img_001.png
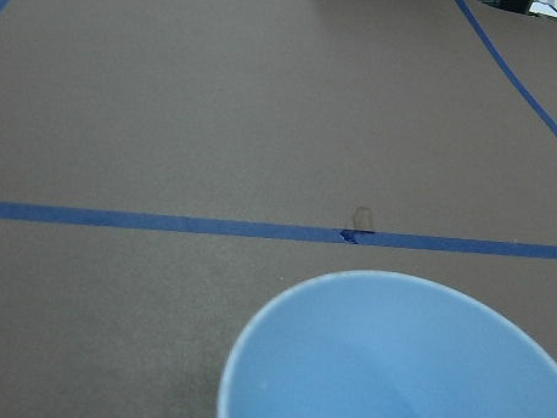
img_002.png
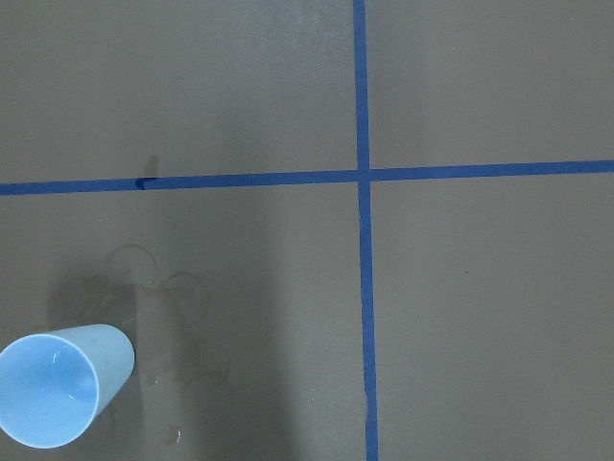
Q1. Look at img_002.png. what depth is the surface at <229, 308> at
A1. Roughly 37.4 centimeters from the viewpoint.

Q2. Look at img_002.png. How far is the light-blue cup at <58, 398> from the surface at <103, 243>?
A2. Straight line: 12.7 centimeters.

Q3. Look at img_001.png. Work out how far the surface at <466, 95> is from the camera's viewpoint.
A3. About 42.7 centimeters.

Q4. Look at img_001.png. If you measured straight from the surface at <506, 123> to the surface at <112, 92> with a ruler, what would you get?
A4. My estimate is 27.2 centimeters.

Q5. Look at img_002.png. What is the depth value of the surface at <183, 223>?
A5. About 37.5 centimeters.

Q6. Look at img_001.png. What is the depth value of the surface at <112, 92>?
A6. 33.2 centimeters, roughly.

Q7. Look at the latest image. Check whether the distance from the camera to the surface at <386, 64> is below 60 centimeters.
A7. Yes.

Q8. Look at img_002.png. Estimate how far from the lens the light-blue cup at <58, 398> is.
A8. Around 34.8 centimeters.

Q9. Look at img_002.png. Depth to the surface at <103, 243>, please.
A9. That's 37.7 centimeters.

